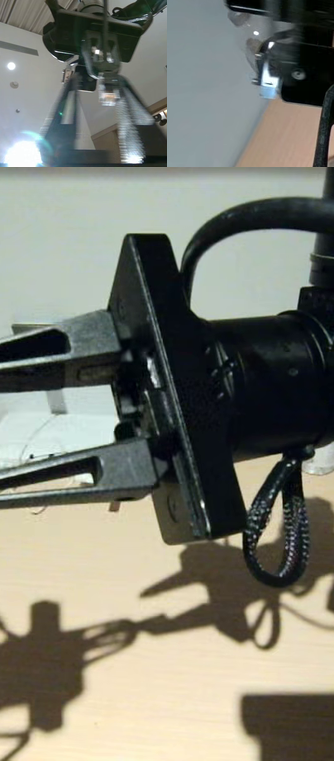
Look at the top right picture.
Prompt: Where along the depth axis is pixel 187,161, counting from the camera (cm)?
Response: It's about 64.5 cm away.

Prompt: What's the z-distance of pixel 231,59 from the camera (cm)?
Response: Approximately 70.7 cm.

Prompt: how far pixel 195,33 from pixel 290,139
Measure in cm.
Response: The distance is about 24.1 cm.

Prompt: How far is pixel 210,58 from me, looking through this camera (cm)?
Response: It's about 68.1 cm away.

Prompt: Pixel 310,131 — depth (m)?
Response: Roughly 0.618 m.

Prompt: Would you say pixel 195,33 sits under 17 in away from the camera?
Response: nope

